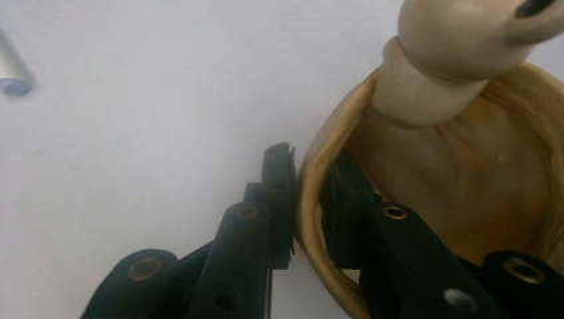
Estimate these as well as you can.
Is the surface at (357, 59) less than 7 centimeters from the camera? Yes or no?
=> No.
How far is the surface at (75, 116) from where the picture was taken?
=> 15.6 centimeters.
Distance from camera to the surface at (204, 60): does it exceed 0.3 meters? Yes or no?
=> No.
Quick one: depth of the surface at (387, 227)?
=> 6.5 centimeters.
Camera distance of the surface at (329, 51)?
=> 16.4 centimeters.
